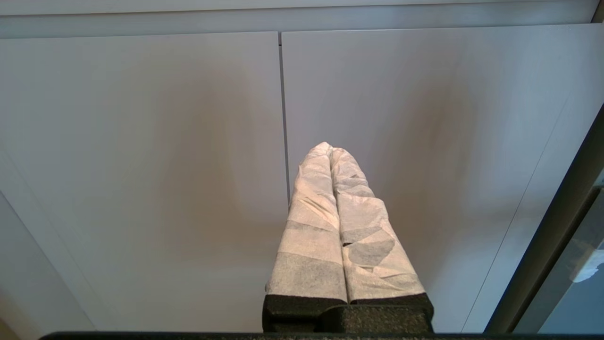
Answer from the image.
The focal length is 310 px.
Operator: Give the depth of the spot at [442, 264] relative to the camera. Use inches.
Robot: 29.1 in
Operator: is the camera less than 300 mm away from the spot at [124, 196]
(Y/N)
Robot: N
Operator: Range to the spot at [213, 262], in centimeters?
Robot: 72.7 cm
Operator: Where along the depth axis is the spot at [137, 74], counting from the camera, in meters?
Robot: 0.484 m
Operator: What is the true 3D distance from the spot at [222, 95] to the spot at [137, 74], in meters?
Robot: 0.132 m
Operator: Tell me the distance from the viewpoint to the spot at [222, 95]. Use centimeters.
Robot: 50.5 cm
